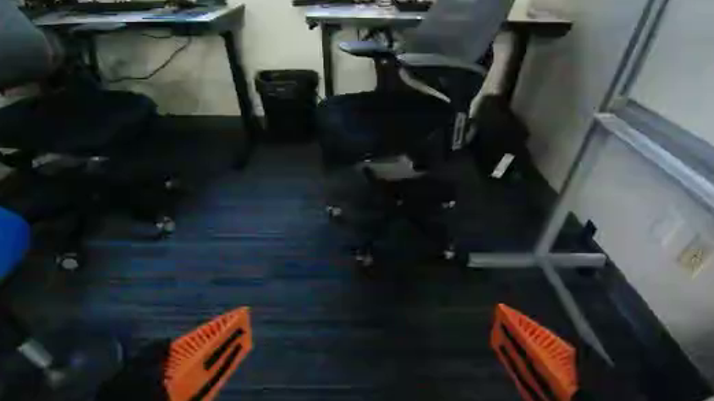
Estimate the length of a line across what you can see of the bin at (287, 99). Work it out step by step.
Physical size ≈ 43.8 cm
Edges: (287, 69), (287, 141)
Size in the image = 141 - 69 = 72 px
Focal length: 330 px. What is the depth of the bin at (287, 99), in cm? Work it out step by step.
Depth = focal length * physical size / size in the image = 330 * 43.8 / 72 = 200.7 cm
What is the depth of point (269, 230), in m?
1.52
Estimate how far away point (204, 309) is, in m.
1.18
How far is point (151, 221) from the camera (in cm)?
151.8
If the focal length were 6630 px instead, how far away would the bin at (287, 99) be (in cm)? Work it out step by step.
Depth = focal length * physical size / size in the image = 6630 * 43.8 / 72 = 4033.2 cm
